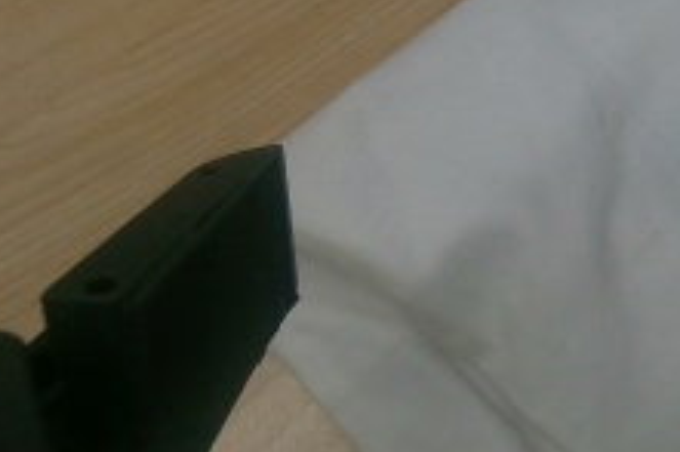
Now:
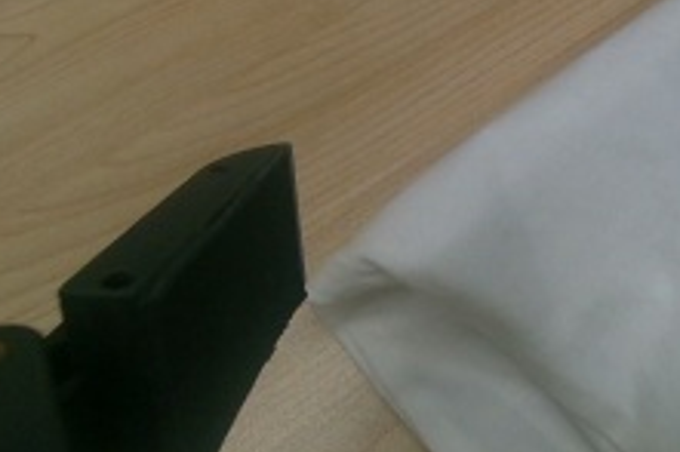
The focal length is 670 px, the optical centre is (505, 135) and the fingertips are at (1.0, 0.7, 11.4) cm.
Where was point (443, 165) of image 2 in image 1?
[312, 120]
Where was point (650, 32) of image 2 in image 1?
out of view
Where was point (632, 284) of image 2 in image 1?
[496, 221]
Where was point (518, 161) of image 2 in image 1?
[386, 110]
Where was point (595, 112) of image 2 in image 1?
[461, 60]
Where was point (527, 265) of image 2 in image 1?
[397, 210]
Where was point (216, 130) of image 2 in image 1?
[104, 107]
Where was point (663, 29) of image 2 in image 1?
out of view
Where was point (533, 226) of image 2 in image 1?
[397, 171]
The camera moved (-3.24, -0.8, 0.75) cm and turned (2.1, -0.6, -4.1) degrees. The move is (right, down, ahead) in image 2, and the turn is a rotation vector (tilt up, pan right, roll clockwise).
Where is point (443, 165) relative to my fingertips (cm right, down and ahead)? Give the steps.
Match in image 1: (312, 120)
Lens distortion: small
Without the rotation = (312, 120) rotated by (-2.1, 0.6, 4.1) degrees = (320, 131)
Shift in x = 320 - 443 = -123 px
Pixels from centre = 320 - 505 = -185 px
Depth = (focal length * move right - pixels from centre * move ahead) / shift = (670 * (-3.24) - (-185) * 0.75) / (-123) = (-2170.8 - (-138.75)) / (-123) = -2032.05 / (-123) = 16.5 cm
Right of the camera = (x - centre x) * depth / focal length = (443 - 505) * 16.5 / 670 = -1.5 cm
Down from the camera = (y - centre y) * depth / focal length = (165 - 135) * 16.5 / 670 = 0.7 cm
From the fingertips = (right, down, depth) - fingertips = (-1.5, 0.7, 16.5) - (1.0, 0.7, 11.4) = (-2.5, 0.0, 5.1) cm
Between the fingers? no
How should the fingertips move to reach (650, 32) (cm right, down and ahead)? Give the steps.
Match in image 1: out of view, so can't triangulate
Depth by eye: about 18.7 cm
Right of the camera = (x - centre x) * depth / focal length = (650 - 505) * 18.7 / 670 = 4.0 cm
Down from the camera = (y - centre y) * depth / focal length = (32 - 135) * 18.7 / 670 = -2.9 cm
From the fingertips = (right, down, depth) - fingertips = (4.0, -2.9, 18.7) - (1.0, 0.7, 11.4) = (3.0, -3.6, 7.3) cm
Between the fingers? no
